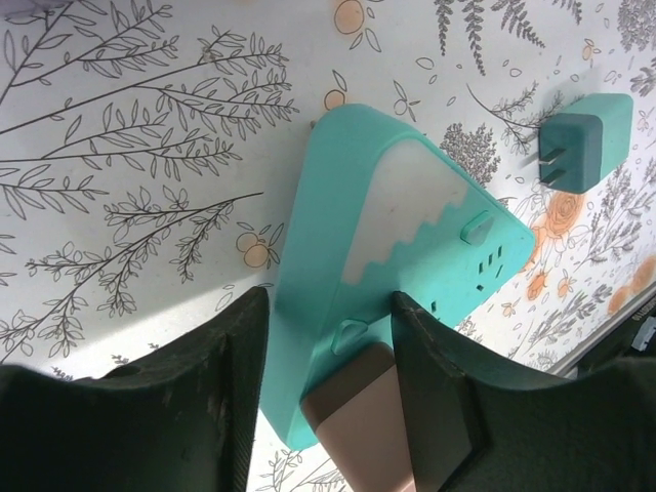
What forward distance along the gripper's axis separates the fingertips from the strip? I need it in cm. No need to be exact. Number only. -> 1
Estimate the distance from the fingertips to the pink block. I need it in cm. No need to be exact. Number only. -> 5
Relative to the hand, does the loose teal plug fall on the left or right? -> right
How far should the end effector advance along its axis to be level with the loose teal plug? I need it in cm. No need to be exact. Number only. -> 9
